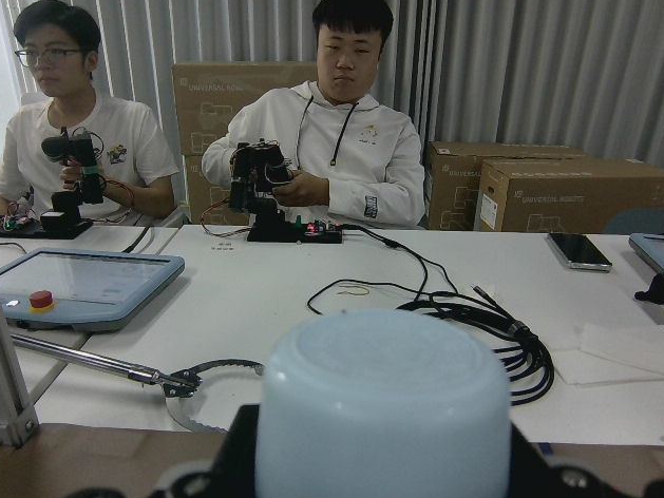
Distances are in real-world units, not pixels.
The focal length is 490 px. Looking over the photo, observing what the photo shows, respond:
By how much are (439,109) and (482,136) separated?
34.8cm

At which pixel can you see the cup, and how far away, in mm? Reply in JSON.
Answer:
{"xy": [381, 407], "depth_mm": 96}

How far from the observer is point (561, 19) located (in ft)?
9.583

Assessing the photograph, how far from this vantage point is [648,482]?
15.19 inches

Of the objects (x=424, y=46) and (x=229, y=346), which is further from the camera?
(x=424, y=46)

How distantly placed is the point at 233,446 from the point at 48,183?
150.8 centimetres

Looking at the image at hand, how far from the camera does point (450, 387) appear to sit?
0.334 ft

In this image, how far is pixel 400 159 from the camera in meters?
1.380

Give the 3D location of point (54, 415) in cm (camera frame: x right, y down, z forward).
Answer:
(-31.6, 19.0, 55.7)

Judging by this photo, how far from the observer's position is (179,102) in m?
2.641

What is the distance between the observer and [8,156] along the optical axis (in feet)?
4.593

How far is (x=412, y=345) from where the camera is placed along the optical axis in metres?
0.119

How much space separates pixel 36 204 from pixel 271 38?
1959mm

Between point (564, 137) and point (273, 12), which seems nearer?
point (273, 12)

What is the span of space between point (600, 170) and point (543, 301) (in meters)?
2.122

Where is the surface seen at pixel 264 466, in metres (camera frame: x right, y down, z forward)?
(-0.016, 0.051, 0.114)

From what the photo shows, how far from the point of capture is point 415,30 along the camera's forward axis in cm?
292.3

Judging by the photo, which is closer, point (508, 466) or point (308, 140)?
point (508, 466)
